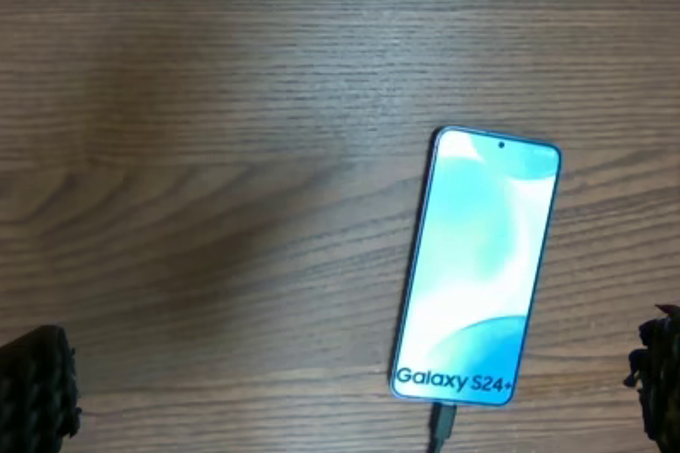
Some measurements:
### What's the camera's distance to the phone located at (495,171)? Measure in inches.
approx. 12.2 in

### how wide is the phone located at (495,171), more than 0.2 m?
no

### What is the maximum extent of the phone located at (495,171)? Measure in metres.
approx. 0.158 m

